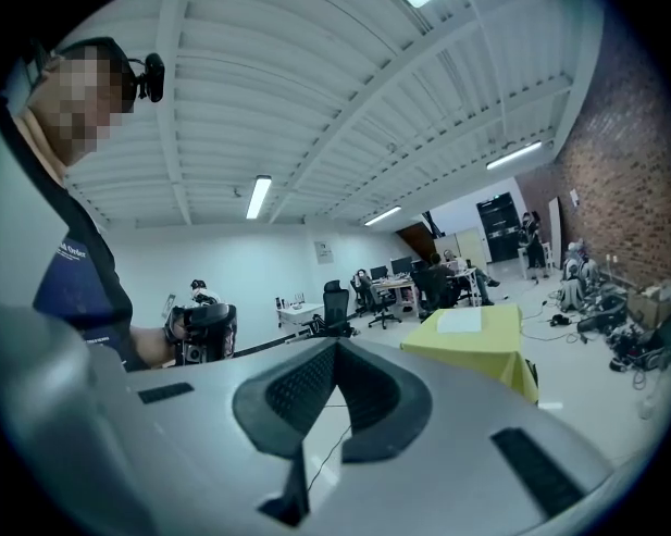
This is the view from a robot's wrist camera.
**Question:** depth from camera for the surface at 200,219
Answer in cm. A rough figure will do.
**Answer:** 281 centimetres

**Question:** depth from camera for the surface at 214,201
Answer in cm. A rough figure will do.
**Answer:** 249 centimetres

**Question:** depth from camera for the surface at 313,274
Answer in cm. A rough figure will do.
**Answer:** 399 centimetres

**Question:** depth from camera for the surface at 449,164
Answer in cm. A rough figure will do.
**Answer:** 270 centimetres

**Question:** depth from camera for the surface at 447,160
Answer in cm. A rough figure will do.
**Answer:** 255 centimetres

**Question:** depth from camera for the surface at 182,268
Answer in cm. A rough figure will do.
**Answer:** 245 centimetres

